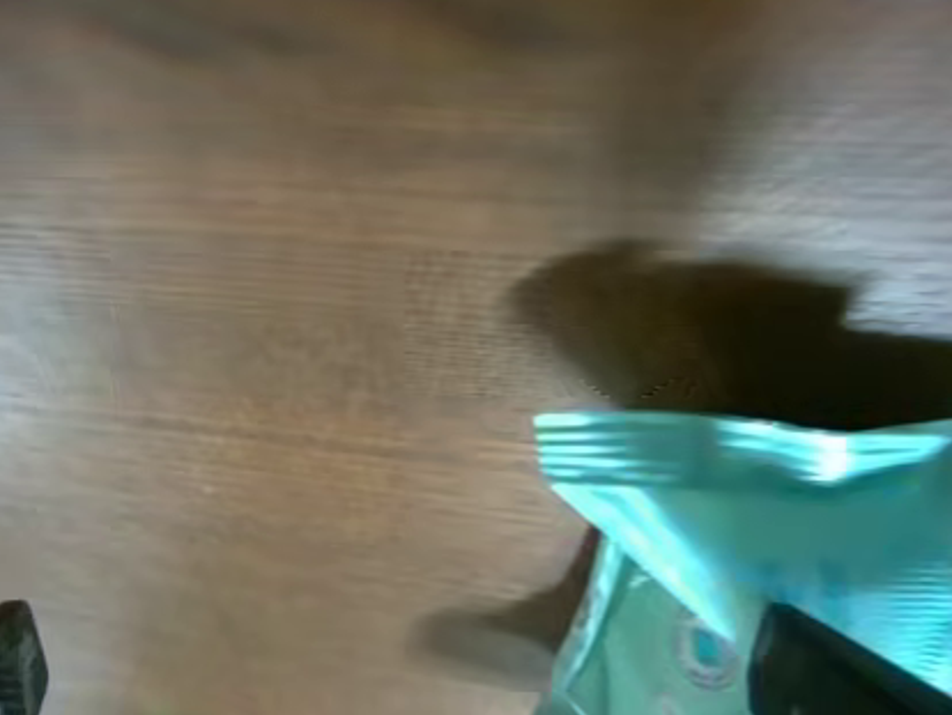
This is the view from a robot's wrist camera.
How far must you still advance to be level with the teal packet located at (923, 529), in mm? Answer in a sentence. The along-axis distance from the fingertips to the teal packet located at (923, 529) works out to 14 mm.
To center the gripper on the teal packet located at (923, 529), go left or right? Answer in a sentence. From the hand's current position, the teal packet located at (923, 529) is to the right.
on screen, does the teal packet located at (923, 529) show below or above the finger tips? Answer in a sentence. In the image, the teal packet located at (923, 529) is above the finger tips.
